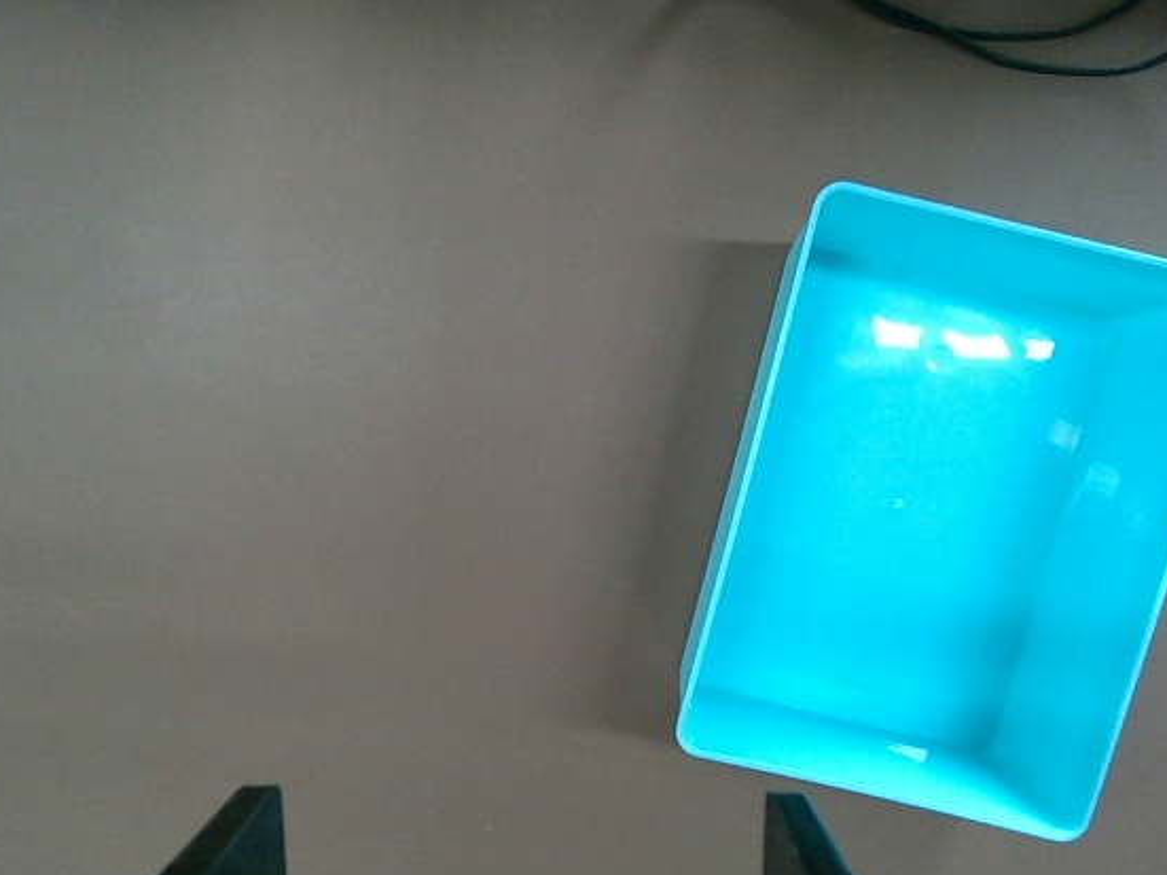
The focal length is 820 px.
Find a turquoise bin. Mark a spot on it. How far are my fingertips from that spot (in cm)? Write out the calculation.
Where the fingertips would meet: pixel (531, 810), depth ≈ 16.4 cm
Turquoise bin: pixel (992, 397), depth ≈ 53.1 cm
Ahead = object depth - fingertip depth = 53.1 - 16.4 = 36.7 cm
Right of the fingertips ≈ 27.6 cm
Down from the fingertips ≈ -13.4 cm
Distance = √(ahead² + right² + down²) = √(36.7² + 27.6² + (-13.4)²) = 47.8 cm
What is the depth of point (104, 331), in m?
0.541
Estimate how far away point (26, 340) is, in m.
0.543
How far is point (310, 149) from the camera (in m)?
0.524
